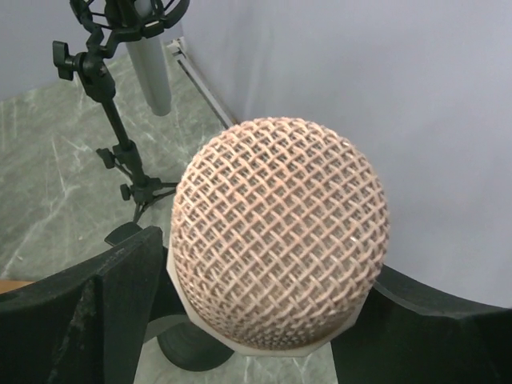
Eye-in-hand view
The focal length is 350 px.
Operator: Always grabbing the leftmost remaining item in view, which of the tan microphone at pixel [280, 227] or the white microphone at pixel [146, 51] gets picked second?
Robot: the tan microphone
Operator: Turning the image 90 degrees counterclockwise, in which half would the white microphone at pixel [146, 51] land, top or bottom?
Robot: bottom
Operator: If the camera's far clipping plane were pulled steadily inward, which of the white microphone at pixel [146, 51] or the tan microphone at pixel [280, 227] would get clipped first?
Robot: the white microphone
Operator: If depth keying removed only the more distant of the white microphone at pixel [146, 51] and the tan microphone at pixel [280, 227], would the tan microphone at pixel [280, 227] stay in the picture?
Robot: yes
